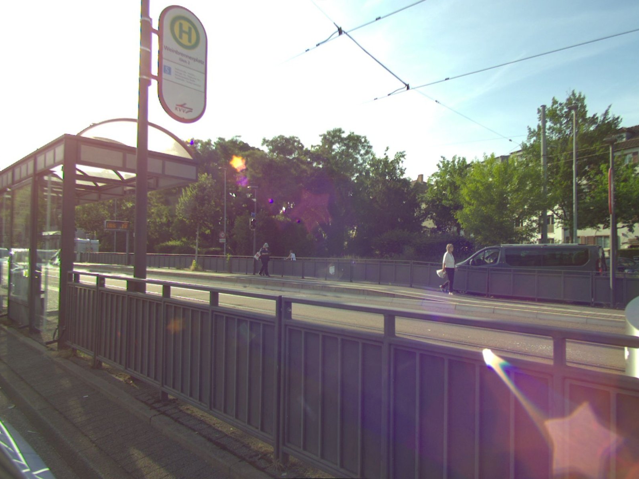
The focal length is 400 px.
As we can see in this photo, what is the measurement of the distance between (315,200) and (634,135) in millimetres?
37699

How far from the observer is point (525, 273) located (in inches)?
533

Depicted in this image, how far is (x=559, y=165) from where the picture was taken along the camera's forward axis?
113 ft

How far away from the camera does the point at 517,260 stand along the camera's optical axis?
46.0 feet

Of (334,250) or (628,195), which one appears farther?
(334,250)

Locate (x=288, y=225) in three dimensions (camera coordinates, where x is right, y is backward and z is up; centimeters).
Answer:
(-287, -3689, 128)

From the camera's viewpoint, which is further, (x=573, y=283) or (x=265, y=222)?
(x=265, y=222)

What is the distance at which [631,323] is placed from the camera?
821 cm

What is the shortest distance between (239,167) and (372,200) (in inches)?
469

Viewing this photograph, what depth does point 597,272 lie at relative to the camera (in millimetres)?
11056

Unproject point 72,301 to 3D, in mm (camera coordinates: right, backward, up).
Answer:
(-5658, -9216, -1383)

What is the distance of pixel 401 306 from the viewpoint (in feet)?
37.5

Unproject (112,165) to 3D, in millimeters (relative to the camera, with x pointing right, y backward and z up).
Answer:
(-2750, -5329, 956)

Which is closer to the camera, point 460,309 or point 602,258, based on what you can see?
point 460,309

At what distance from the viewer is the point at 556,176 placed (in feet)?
117

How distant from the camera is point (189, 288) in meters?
16.7

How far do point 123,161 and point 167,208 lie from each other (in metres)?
41.0

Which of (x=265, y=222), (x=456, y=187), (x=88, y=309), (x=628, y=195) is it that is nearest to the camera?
(x=88, y=309)

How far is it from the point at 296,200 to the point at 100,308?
25706 millimetres

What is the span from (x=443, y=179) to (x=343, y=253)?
10.4 meters

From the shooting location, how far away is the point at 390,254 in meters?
28.7

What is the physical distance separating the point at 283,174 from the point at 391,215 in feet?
31.8

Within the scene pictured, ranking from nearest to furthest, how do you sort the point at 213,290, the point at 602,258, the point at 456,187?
the point at 602,258, the point at 213,290, the point at 456,187
